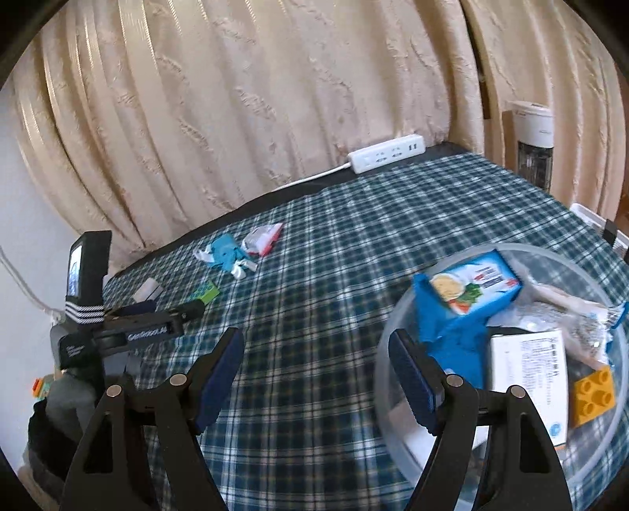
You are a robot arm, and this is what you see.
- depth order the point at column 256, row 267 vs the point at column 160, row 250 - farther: The point at column 160, row 250.
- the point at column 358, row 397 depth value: 168mm.
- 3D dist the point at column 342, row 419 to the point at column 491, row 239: 250mm.
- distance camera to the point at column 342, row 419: 158mm.
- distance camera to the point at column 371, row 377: 177mm.
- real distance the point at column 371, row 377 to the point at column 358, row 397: 20mm.
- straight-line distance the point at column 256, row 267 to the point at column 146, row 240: 494mm.
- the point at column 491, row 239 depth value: 229mm.
